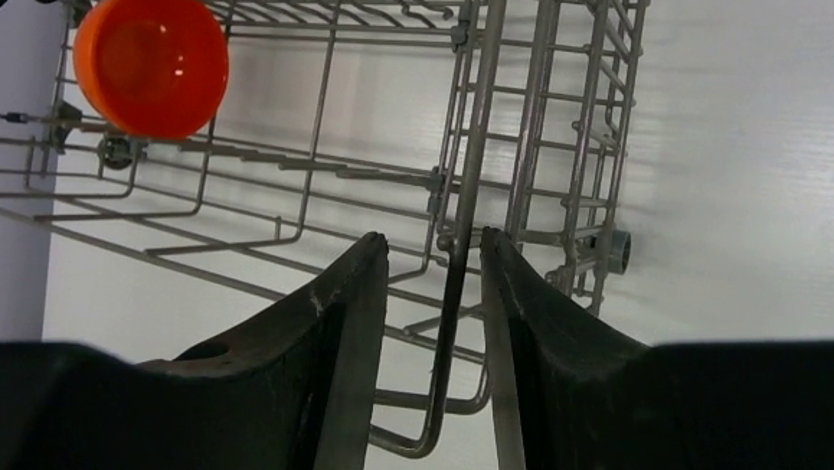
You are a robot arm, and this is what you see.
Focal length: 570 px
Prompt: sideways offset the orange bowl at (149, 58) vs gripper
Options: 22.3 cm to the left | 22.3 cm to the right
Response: 22.3 cm to the left

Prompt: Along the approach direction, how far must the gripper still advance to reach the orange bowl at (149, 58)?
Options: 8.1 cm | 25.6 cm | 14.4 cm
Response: 25.6 cm

